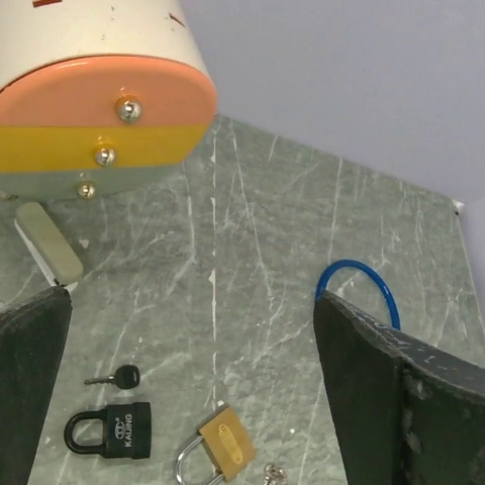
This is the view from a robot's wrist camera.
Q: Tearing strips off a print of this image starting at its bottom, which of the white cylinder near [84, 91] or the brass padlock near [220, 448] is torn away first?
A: the brass padlock
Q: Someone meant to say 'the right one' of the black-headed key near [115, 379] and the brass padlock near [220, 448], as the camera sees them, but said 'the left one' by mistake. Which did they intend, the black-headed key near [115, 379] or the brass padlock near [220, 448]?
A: the brass padlock
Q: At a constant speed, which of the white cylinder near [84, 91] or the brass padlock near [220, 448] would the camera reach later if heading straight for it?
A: the brass padlock
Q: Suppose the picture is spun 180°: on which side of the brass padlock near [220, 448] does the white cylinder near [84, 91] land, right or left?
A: right
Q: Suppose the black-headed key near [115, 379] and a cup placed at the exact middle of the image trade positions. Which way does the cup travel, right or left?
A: left
